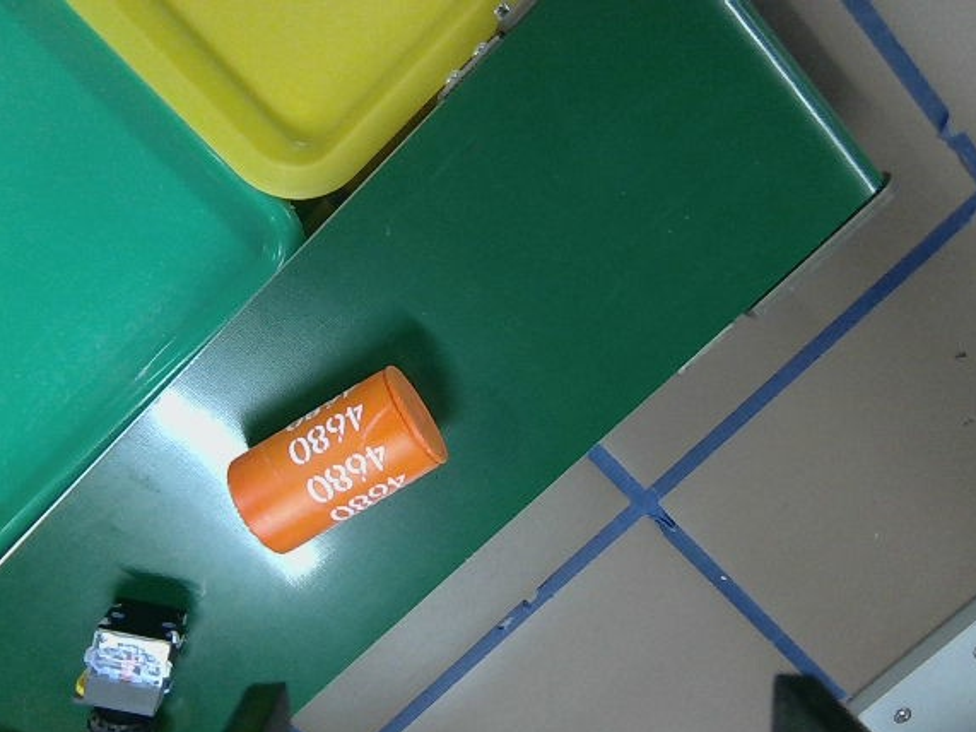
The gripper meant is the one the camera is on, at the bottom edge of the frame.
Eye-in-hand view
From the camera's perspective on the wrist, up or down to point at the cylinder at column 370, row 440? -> up
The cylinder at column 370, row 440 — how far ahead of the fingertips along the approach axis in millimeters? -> 163 millimeters
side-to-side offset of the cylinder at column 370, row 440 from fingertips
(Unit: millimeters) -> left 51 millimeters
